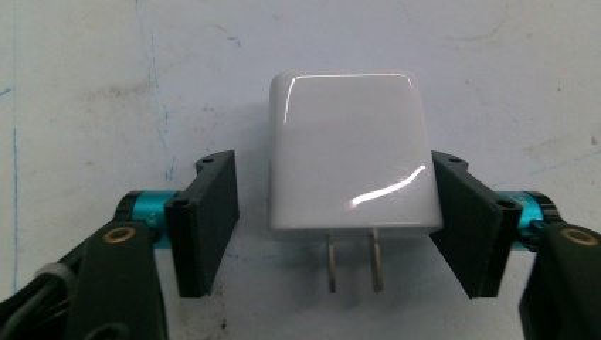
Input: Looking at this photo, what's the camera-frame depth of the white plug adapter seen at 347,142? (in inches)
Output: around 3 inches
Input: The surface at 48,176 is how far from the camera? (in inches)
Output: around 4 inches
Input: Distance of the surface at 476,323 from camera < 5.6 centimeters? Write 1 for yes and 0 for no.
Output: 0
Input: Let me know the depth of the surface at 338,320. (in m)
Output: around 0.09 meters
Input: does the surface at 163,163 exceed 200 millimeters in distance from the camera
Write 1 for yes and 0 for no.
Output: 0
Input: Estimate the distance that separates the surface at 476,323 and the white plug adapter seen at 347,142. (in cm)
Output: around 7 centimeters
